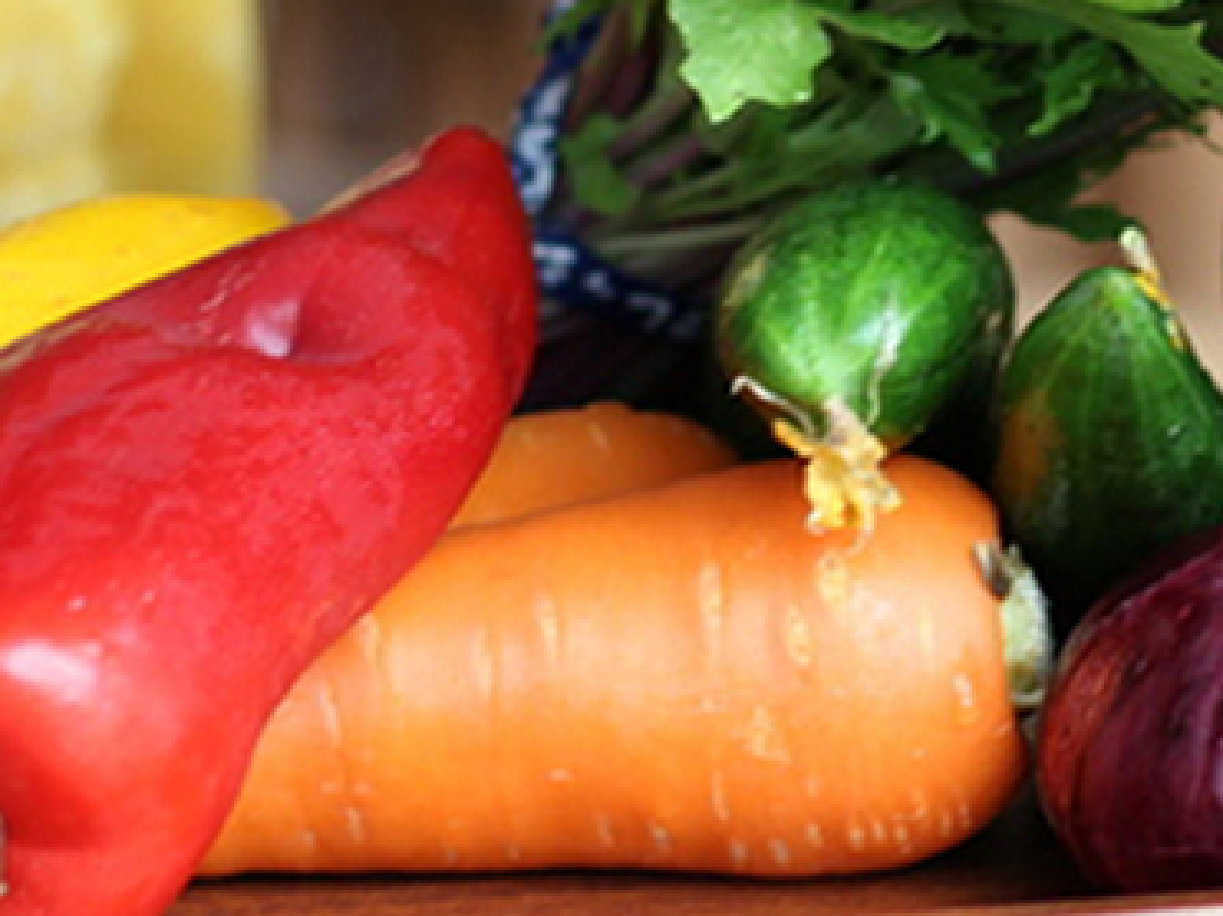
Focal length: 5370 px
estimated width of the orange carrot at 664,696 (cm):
4.5
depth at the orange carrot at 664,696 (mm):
639
